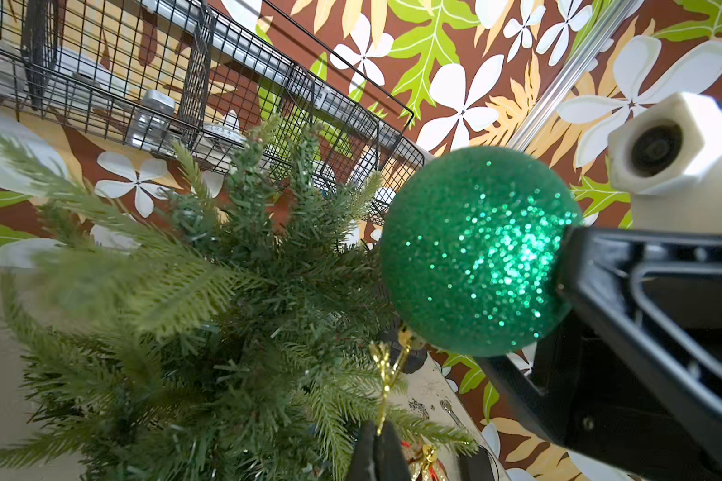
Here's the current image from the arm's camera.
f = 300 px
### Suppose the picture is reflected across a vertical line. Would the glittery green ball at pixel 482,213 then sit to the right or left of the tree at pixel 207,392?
left

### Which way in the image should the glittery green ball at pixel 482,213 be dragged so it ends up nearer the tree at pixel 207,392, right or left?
left

